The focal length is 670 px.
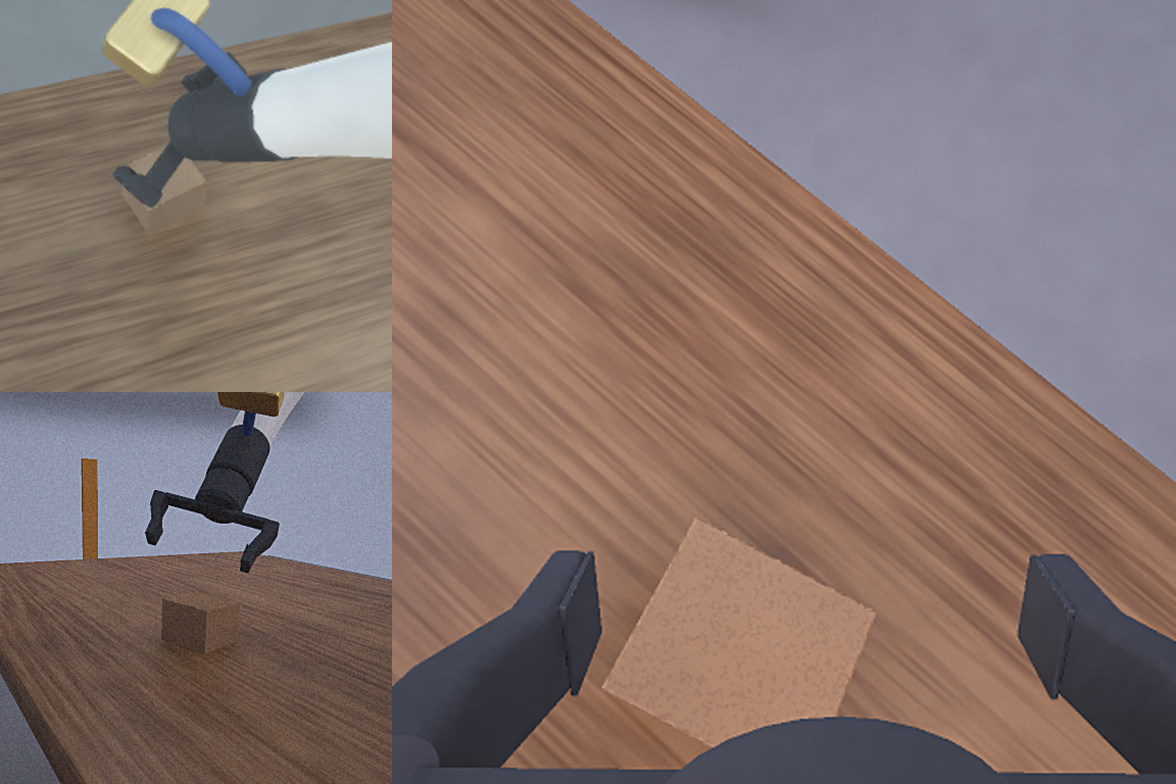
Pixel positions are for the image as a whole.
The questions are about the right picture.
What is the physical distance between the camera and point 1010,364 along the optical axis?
0.339 metres

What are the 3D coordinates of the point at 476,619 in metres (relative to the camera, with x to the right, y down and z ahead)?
(-0.112, 0.083, 0.237)

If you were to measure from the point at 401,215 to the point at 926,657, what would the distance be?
0.298 meters

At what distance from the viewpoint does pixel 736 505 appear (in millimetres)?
277

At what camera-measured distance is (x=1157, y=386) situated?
4.288ft

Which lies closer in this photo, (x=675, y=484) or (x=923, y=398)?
(x=675, y=484)

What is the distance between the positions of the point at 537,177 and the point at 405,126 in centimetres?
6.6

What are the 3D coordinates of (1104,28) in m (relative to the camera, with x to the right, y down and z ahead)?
(0.815, -0.922, 1.783)

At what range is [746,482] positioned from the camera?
282mm

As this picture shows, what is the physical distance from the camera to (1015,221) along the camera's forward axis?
141.8cm

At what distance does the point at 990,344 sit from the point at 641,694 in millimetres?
237

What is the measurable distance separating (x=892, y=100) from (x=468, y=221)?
136.3 centimetres

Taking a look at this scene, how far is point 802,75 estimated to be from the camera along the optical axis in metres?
1.471

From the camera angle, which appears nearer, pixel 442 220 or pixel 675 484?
pixel 675 484

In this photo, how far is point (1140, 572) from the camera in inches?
11.94

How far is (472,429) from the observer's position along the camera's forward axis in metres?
0.267
